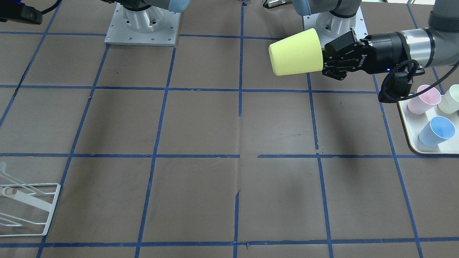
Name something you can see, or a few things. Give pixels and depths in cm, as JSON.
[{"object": "white wire rack", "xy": [27, 209], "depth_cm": 74.4}]
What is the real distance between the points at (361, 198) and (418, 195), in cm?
17.0
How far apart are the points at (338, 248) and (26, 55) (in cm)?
118.9
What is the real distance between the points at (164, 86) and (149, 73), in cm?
8.2
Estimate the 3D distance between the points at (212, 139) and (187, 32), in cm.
46.8
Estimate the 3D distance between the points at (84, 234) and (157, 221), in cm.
17.9
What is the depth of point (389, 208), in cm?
79.7
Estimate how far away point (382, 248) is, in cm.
74.3
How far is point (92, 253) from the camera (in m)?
0.704
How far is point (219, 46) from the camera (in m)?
1.061
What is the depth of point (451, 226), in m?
0.777
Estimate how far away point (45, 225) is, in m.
0.729
